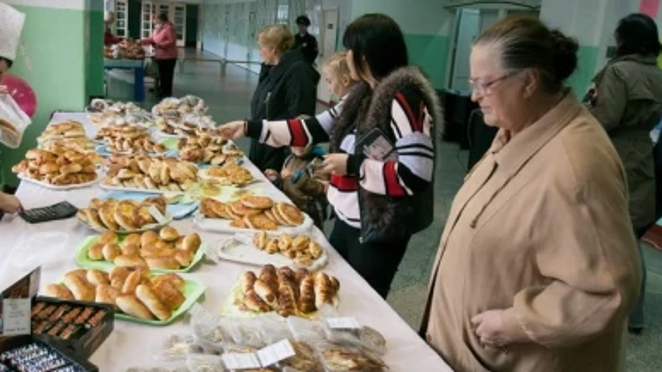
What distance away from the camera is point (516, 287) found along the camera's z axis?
139 centimetres

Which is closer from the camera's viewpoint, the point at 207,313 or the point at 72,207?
the point at 207,313

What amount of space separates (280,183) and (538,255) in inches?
86.1

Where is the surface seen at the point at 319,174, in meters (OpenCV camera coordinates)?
(-0.05, -0.05, 2.91)

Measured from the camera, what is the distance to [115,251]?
1.87 meters

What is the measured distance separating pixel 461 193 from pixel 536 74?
0.34m

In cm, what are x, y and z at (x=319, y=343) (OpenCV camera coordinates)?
(-2, 34, 140)

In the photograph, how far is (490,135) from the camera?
22.2ft

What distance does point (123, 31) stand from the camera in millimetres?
25368

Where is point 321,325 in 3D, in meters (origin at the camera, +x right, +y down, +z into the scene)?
(-0.02, 0.32, 1.49)

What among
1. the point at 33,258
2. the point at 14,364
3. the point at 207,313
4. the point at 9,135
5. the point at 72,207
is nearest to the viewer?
the point at 14,364

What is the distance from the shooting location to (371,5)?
10.3 meters

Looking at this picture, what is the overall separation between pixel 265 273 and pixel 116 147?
6.71ft

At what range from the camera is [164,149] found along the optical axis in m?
3.58

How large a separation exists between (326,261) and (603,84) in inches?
88.3

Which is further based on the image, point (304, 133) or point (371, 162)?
point (304, 133)

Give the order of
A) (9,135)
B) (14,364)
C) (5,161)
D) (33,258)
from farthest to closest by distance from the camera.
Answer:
(5,161) → (9,135) → (33,258) → (14,364)

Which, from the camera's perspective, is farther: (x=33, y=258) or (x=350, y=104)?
(x=350, y=104)

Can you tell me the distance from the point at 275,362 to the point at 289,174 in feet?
6.47

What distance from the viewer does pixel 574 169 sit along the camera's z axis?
4.25ft

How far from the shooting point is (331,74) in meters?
2.87

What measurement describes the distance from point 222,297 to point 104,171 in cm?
152

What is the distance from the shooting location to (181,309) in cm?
155
